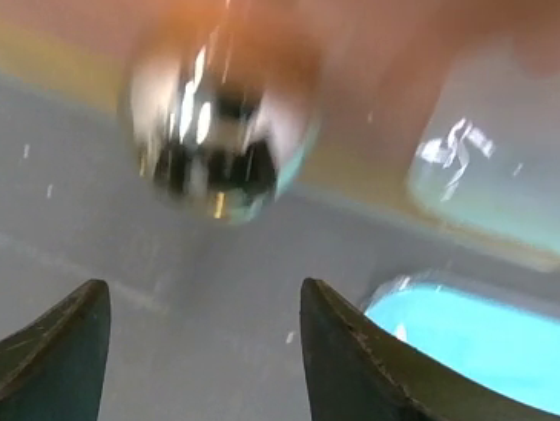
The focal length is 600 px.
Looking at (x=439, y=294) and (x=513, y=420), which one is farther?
(x=439, y=294)

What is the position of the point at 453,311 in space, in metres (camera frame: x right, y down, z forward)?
(0.079, 0.046, 0.285)

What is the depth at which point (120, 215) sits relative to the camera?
27.1 centimetres

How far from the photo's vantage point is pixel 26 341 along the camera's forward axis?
0.10 meters

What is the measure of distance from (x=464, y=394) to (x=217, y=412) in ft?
0.69

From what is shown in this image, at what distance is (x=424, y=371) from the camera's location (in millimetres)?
93

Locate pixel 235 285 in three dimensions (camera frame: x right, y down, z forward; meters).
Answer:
(-0.021, 0.034, 0.276)

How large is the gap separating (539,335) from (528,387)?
25mm

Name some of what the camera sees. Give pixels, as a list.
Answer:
- small shiny metal knob (224, 129)

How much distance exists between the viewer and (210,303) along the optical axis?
0.902ft

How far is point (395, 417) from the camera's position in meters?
0.08

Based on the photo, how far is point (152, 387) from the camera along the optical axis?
0.27 m

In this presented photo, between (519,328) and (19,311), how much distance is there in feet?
0.76

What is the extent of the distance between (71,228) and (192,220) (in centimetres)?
5.6

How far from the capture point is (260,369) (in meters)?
0.28

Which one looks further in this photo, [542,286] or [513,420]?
[542,286]

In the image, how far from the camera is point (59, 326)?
104 mm

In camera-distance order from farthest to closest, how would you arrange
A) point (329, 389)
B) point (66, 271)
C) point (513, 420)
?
point (66, 271) → point (329, 389) → point (513, 420)
